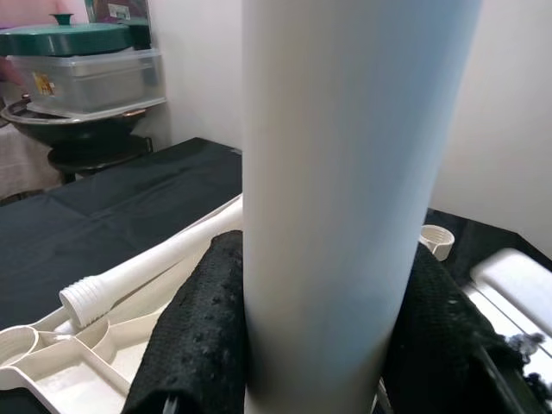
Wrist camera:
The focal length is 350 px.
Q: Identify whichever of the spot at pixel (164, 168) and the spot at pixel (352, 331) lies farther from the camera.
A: The spot at pixel (164, 168)
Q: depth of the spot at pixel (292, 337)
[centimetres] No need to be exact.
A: 6 centimetres
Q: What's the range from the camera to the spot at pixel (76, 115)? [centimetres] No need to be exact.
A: 80 centimetres
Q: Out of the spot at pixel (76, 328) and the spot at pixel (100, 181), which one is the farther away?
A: The spot at pixel (100, 181)
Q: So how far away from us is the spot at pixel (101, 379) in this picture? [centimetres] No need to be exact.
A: 34 centimetres
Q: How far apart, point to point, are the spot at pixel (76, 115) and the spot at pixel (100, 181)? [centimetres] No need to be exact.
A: 18 centimetres
